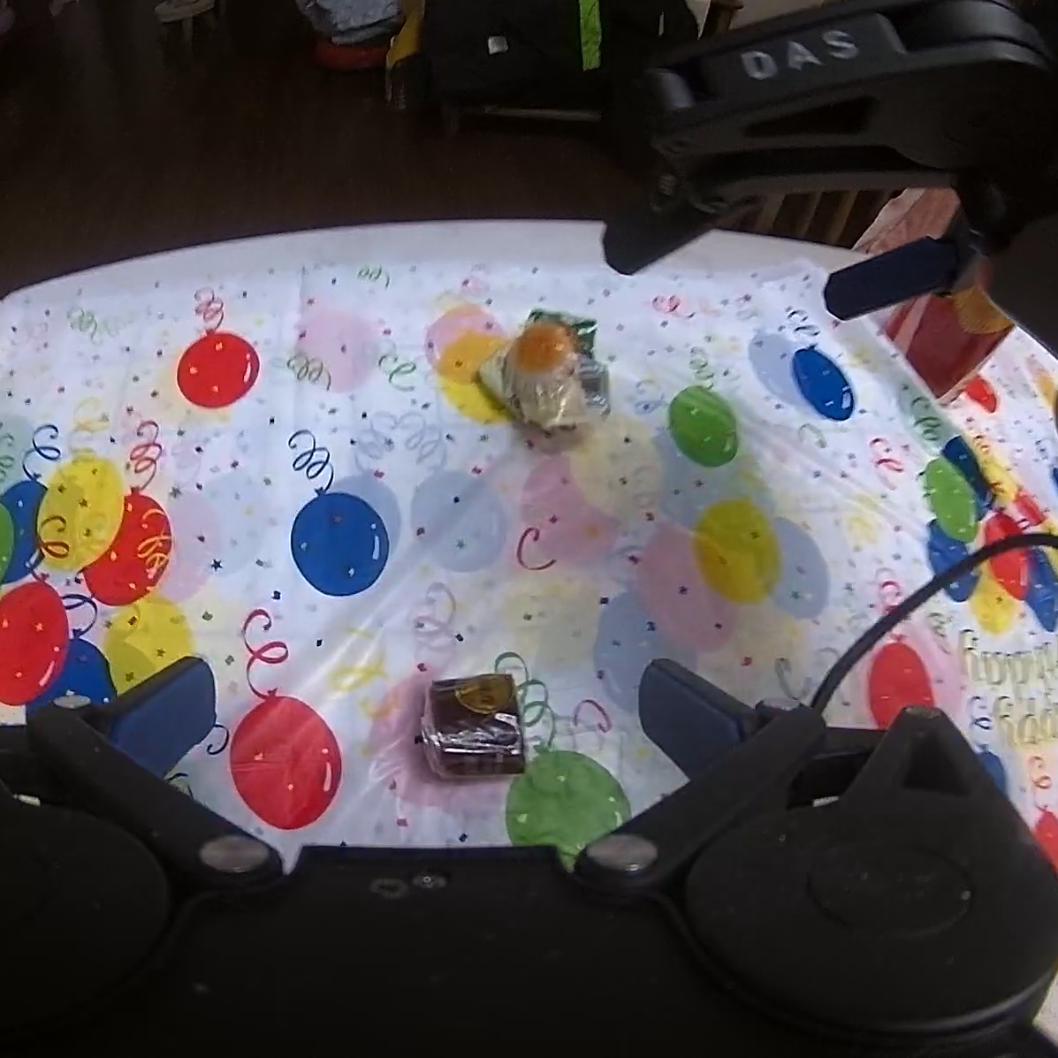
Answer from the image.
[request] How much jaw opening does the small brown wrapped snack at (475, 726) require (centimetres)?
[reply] That'd be about 3.3 cm.
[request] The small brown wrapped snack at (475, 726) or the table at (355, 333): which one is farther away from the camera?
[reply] It would be the table.
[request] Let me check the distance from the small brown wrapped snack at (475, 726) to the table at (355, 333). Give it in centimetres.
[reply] 19.7 cm
